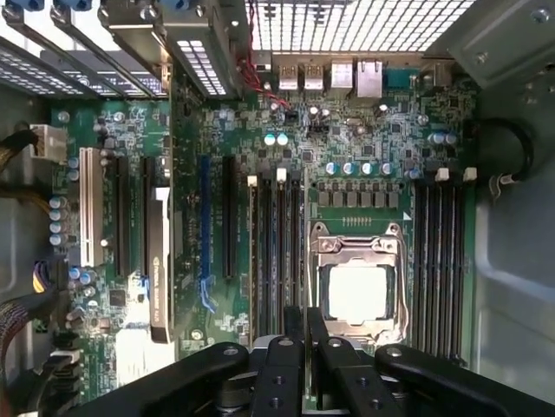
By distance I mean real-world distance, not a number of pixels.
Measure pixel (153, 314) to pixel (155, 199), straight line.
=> 2.6 inches.
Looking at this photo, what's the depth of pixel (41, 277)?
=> 8.9 inches.
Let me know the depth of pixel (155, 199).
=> 7.5 inches.
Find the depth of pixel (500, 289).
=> 9.2 inches.
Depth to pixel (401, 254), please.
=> 10.1 inches.
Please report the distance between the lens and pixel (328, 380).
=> 3.8 inches.
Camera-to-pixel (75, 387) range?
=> 10.1 inches.
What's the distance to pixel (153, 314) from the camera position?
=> 7.5 inches.
